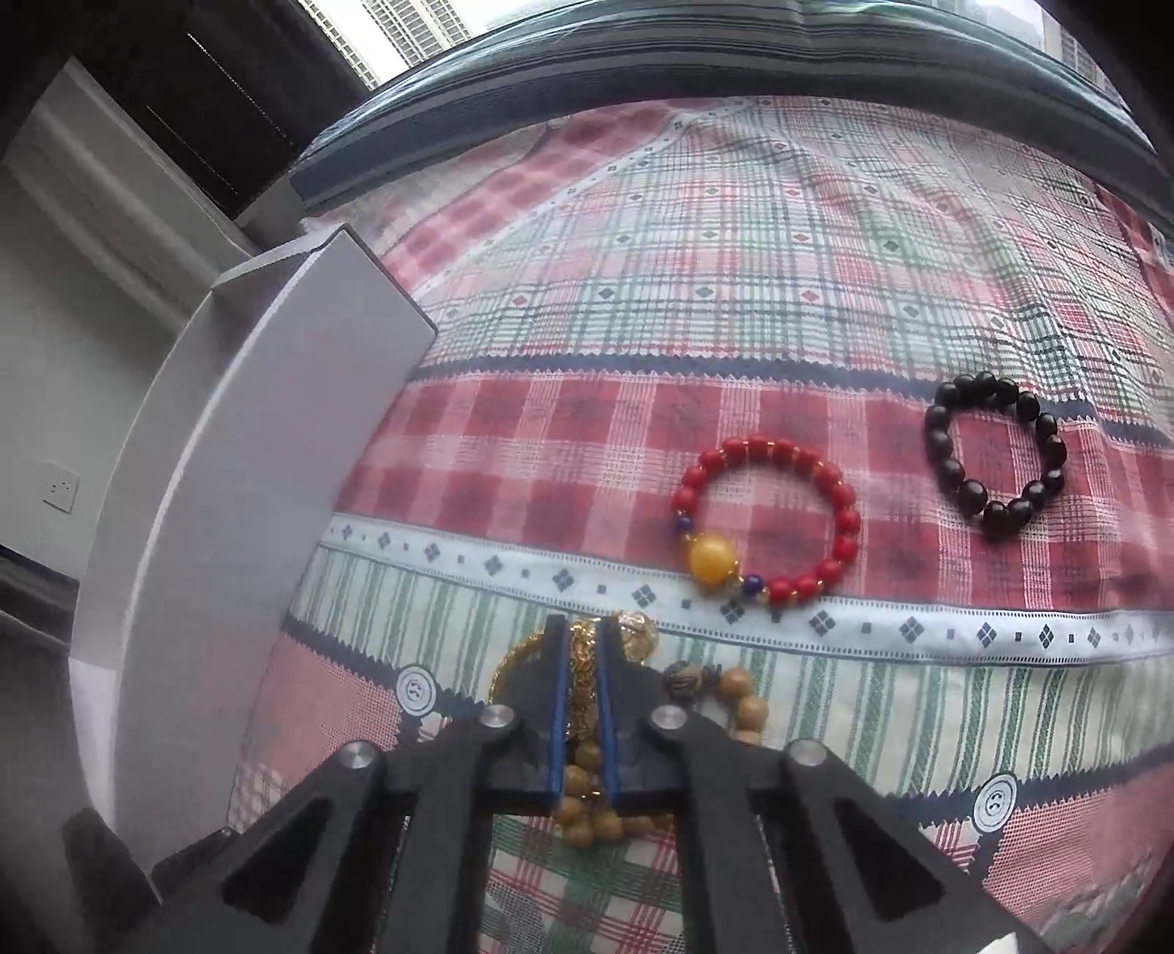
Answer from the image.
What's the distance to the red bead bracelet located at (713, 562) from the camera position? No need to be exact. About 15 cm.
